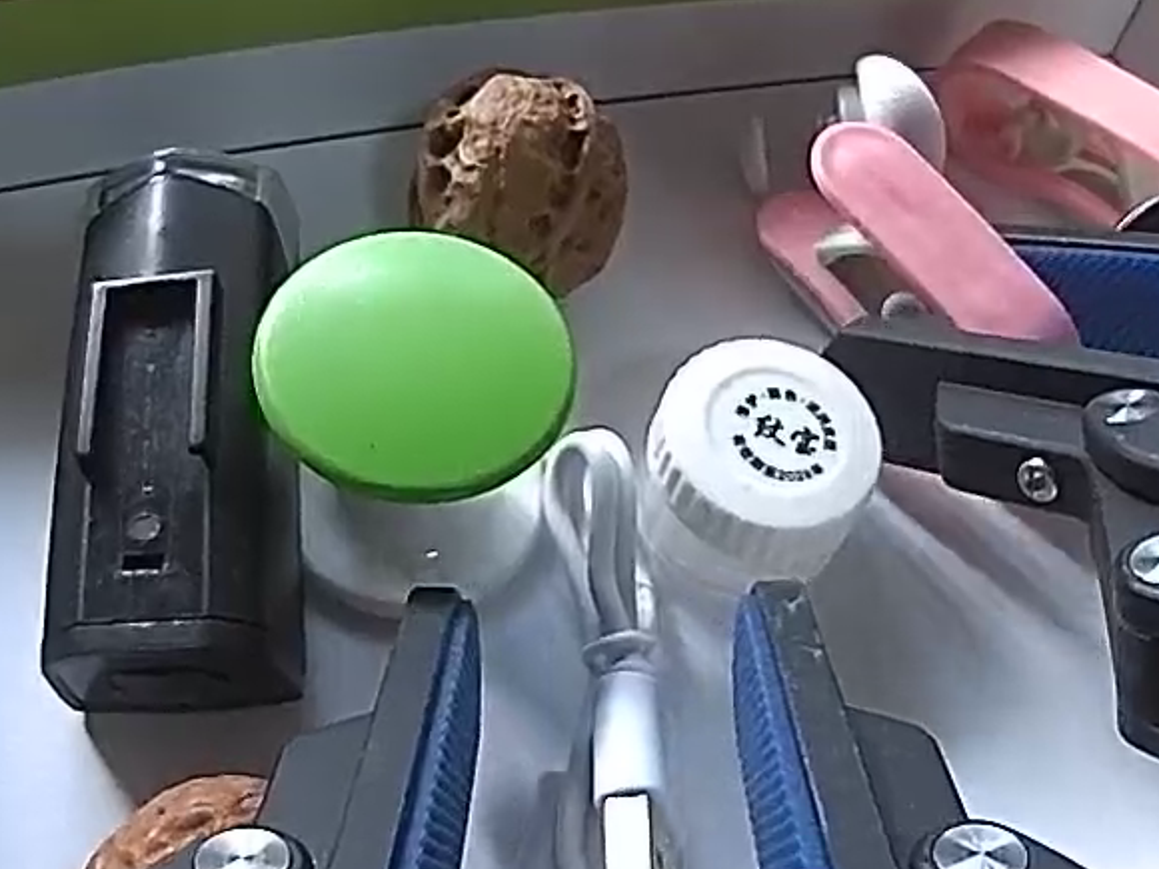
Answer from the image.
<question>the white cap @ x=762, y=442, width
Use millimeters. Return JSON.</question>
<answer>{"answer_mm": 26}</answer>
